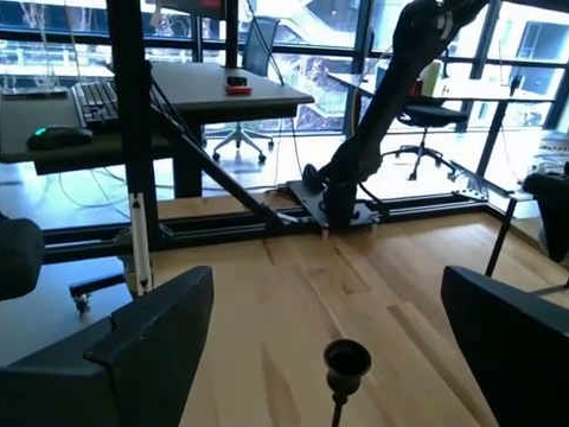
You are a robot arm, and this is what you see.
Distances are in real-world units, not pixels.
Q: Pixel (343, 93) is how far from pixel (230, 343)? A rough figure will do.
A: Estimated: 381 cm.
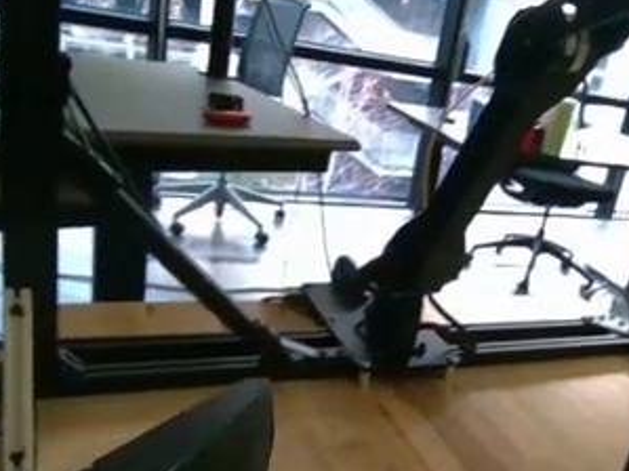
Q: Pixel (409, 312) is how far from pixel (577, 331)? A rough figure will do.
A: Estimated: 31 cm.
